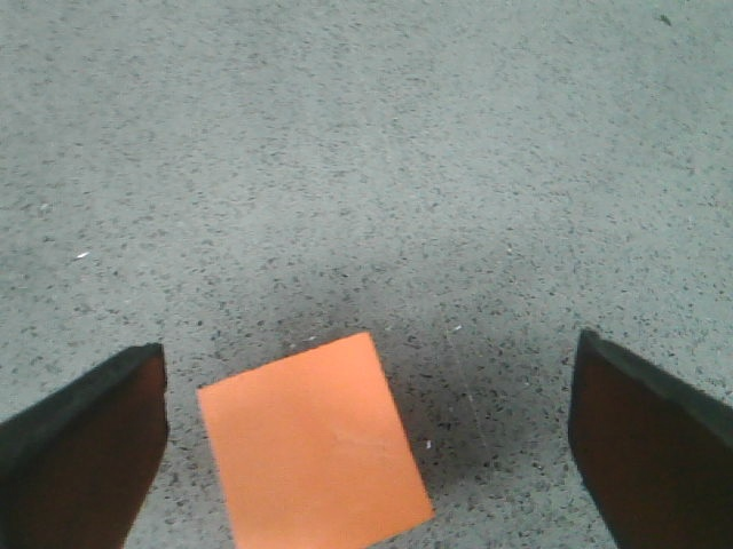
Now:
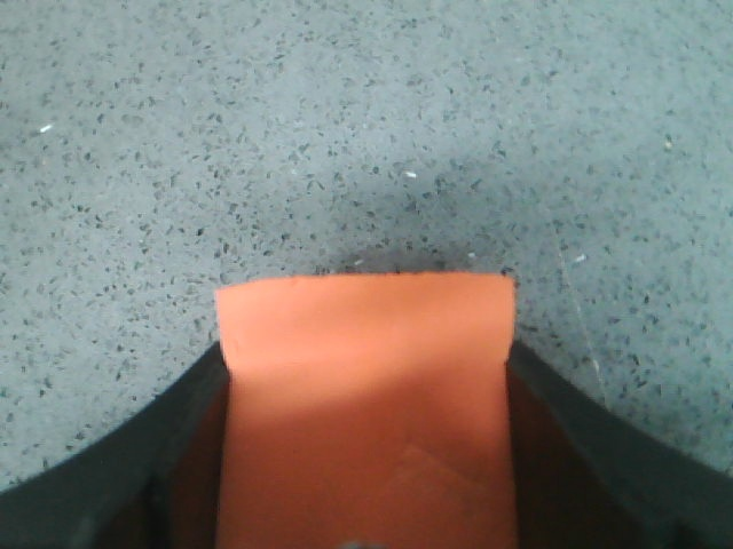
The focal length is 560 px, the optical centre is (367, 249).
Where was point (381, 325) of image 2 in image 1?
[332, 372]
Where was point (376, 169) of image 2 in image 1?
[321, 273]
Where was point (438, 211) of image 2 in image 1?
[364, 300]
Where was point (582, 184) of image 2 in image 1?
[457, 278]
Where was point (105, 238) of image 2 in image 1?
[131, 331]
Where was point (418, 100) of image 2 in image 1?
[348, 225]
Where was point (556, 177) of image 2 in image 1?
[440, 274]
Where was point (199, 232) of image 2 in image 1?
[199, 323]
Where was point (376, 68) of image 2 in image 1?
[317, 204]
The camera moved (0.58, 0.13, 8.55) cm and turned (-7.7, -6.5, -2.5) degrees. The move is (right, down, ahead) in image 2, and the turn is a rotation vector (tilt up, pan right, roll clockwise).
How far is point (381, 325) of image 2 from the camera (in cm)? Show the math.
Match in image 1: (332, 372)
Lens distortion: small
Corrected for the turn = (332, 372) rotated by (7.7, 6.5, 2.5) degrees = (392, 295)
Parallax in y = 295 - 325 = -30 px
Pixels from centre = 295 - 249 = 46 px
Depth = (focal length * move down - pixels from centre * move ahead) / parallax = (560 * 0.13 - 46 * 8.55) / (-30) = (72.8 - 393.3) / (-30) = -320.5 / (-30) = 10.7 cm
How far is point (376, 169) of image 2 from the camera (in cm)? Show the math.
Match in image 1: (321, 273)
Lens distortion: small
Corrected for the turn = (321, 273) rotated by (7.7, 6.5, 2.5) degrees = (385, 197)
Parallax in y = 197 - 169 = 28 px
Pixels from centre = 197 - 249 = -52 px
Depth = (focal length * move down - pixels from centre * move ahead) / parallax = (560 * 0.13 - (-52) * 8.55) / 28 = (72.8 - (-444.6)) / 28 = 517.4 / 28 = 18.5 cm
